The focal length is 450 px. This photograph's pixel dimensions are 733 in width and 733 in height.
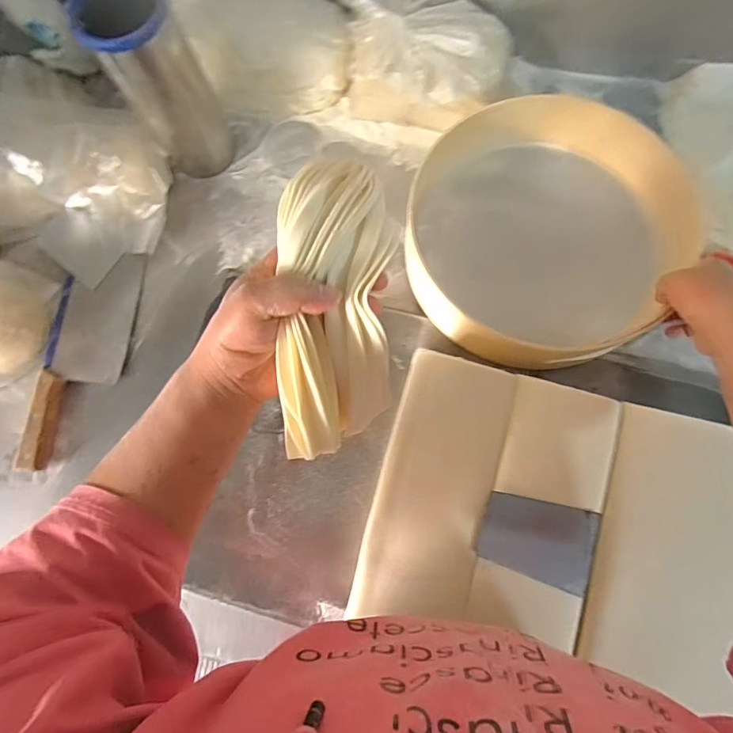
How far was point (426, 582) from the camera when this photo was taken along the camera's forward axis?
402 mm

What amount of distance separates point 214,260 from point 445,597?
0.457 m

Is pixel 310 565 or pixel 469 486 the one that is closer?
pixel 469 486

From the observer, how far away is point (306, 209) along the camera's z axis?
0.284 metres

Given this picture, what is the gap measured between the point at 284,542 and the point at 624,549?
13.00 inches

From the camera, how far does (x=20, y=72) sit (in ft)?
1.772

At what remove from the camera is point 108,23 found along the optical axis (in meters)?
0.412

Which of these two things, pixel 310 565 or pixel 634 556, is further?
pixel 310 565

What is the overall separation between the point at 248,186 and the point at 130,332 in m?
0.236

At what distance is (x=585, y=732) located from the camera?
21.8cm

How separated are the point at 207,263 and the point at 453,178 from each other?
32.2cm

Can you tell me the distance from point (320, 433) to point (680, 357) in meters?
0.445

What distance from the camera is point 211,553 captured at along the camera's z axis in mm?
486

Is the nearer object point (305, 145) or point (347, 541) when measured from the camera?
point (347, 541)

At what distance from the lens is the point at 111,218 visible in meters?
0.565

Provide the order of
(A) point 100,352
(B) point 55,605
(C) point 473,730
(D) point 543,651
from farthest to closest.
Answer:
(A) point 100,352, (D) point 543,651, (B) point 55,605, (C) point 473,730

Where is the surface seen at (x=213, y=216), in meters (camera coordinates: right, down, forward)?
(-0.195, -0.191, 0.574)

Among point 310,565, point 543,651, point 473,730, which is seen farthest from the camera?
point 310,565

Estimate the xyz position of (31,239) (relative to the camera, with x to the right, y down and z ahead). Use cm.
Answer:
(-42.4, -16.1, 57.0)

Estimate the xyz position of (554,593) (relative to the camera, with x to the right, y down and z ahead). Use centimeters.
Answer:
(16.8, 20.3, 40.2)

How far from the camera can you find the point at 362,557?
41.3 centimetres

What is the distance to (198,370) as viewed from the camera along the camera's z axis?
0.289 metres

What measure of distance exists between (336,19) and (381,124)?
124mm
